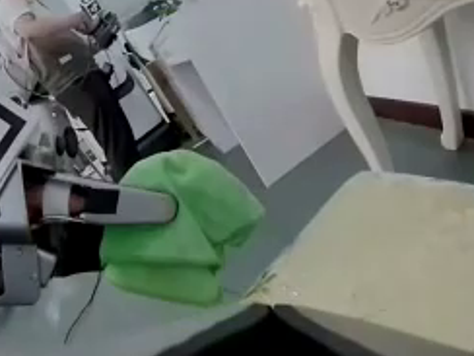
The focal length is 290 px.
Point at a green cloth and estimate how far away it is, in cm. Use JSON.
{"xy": [173, 259], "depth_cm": 23.5}
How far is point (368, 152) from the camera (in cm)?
67.9
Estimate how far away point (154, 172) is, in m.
0.253
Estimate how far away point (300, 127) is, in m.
1.249
